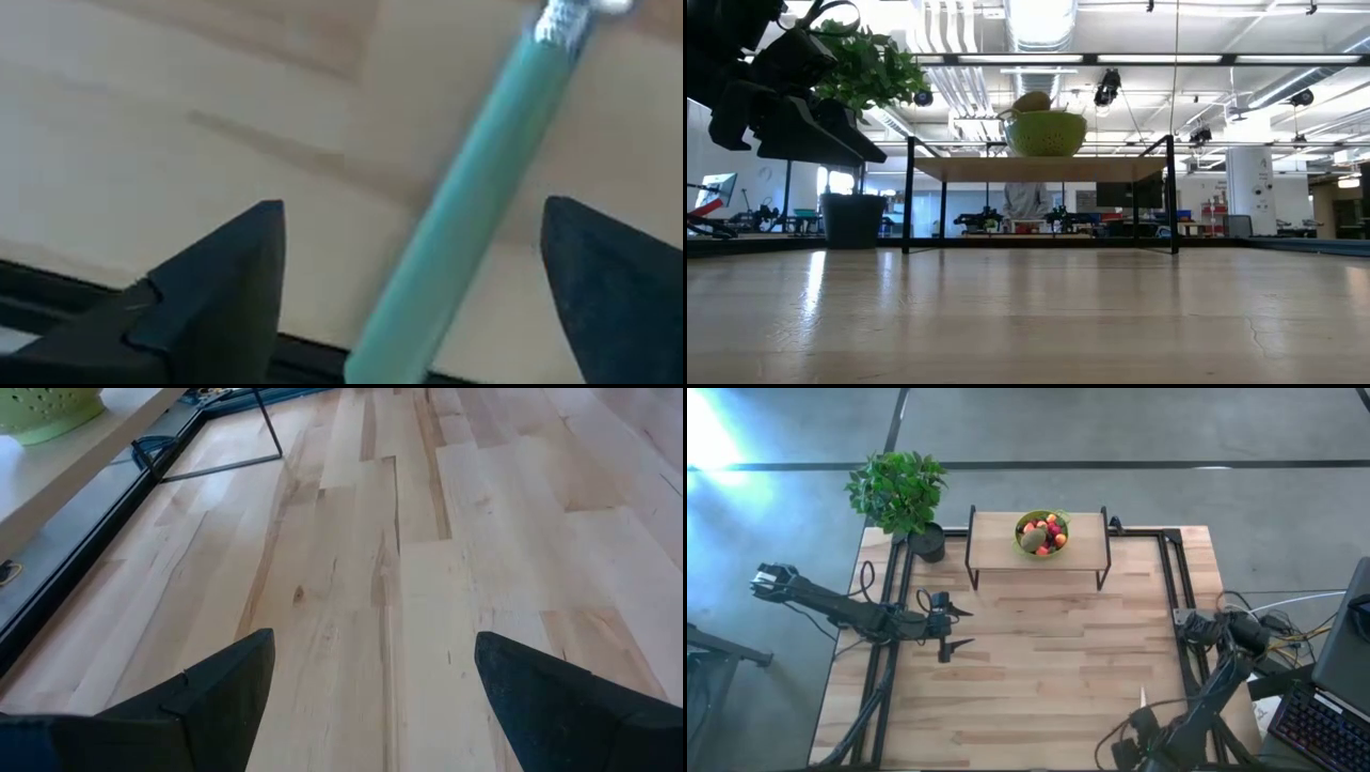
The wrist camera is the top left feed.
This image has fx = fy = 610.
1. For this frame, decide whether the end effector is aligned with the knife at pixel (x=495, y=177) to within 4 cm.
yes
